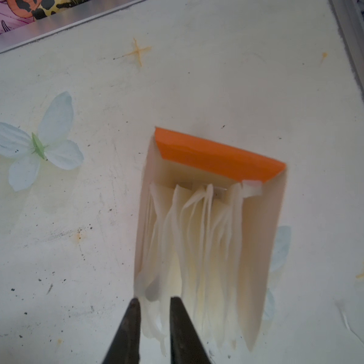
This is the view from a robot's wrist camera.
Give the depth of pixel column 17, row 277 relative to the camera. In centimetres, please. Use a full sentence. The camera sees pixel column 17, row 277 at a depth of 19 centimetres.
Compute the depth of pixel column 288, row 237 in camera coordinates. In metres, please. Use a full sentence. In camera coordinates, pixel column 288, row 237 has a depth of 0.21 metres.
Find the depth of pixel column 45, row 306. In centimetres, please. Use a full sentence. Relative to the camera, pixel column 45, row 306 sits at a depth of 19 centimetres.
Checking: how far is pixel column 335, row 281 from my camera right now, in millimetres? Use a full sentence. Relative to the camera, pixel column 335, row 281 sits at a depth of 210 millimetres.
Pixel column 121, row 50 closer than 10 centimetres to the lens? no
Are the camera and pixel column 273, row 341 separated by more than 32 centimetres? no
